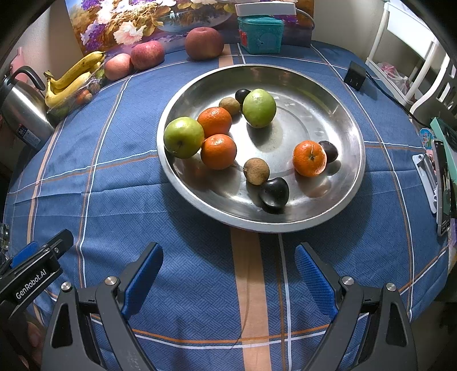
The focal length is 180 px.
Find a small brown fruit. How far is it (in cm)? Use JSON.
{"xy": [256, 170], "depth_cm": 15.4}
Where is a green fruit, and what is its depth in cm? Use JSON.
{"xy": [259, 104], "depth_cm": 16.7}
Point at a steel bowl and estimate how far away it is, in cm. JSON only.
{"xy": [310, 112], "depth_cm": 20.0}
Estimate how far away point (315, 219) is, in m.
0.125
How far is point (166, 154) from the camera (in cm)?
15.5
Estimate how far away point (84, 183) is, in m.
0.191
